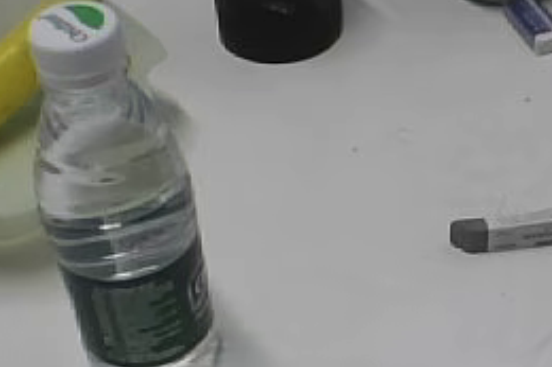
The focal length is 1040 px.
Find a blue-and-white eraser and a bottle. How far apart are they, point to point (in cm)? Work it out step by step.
Blue-and-white eraser: at (540, 30), depth ≈ 61.4 cm
Bottle: at (111, 179), depth ≈ 36.9 cm
Offset across the image ≈ 23.7 cm
Depth offset = 61.4 - 36.9 = 24.5 cm
Straight-line distance = sqrt(offset across the image^2 + depth offset^2) = sqrt(23.7^2 + 24.5^2) = 34.1 cm
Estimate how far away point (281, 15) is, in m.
0.61
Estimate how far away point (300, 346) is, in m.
0.47
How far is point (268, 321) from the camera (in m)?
0.48
